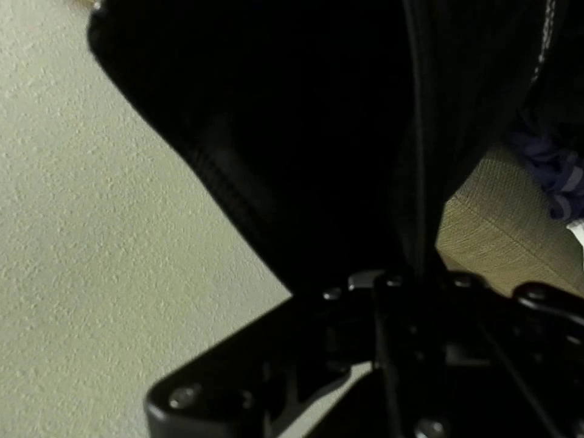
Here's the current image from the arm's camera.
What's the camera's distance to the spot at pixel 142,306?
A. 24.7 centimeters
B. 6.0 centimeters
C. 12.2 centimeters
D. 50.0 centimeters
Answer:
D
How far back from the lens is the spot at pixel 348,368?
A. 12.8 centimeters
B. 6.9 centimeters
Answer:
A
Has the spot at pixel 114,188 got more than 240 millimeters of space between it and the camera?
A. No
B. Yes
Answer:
B
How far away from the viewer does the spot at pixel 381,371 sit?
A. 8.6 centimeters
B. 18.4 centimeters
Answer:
A
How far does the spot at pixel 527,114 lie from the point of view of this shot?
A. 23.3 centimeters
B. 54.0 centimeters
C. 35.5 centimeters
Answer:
B
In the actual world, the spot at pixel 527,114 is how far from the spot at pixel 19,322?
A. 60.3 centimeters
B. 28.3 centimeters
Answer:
A
